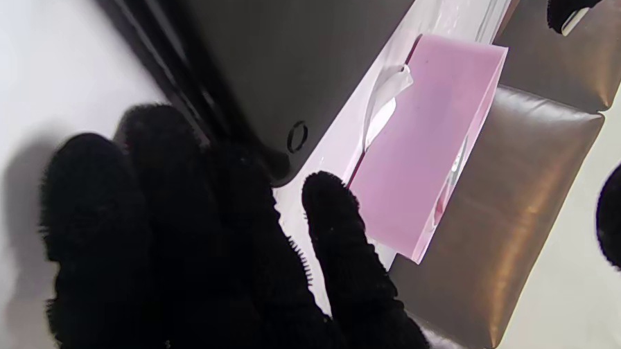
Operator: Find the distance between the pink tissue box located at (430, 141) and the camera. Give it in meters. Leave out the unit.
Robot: 0.257
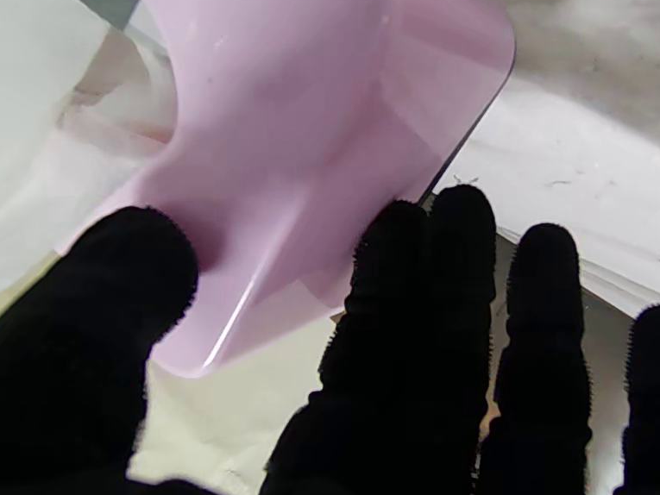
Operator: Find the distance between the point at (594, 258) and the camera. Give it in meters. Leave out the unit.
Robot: 0.313
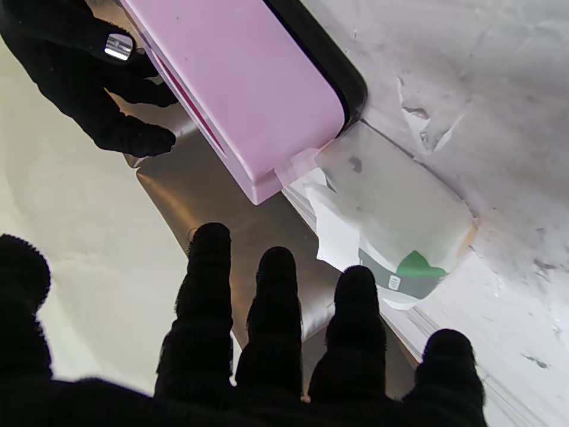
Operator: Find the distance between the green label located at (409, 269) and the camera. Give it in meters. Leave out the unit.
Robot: 0.175
